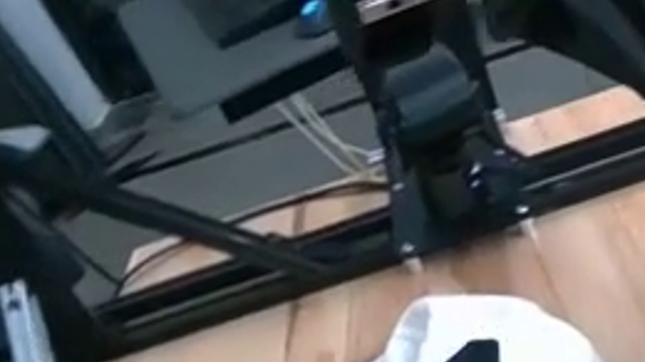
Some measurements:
Comparing the point at <100, 21> with the point at <184, 202>, the object at greater depth is the point at <100, 21>.
Along the camera's viewing axis, the point at <383, 65> is 0.332m out.
Out of the point at <80, 321> and the point at <279, 97>, the one further from the camera is the point at <279, 97>.
From the lens, the point at <107, 137> is about 3.635m away.
The actual distance between the point at <107, 137> and the point at <80, 293> is close to 2.928m.
Seen from the camera, the point at <80, 293> lies at a depth of 0.789m.
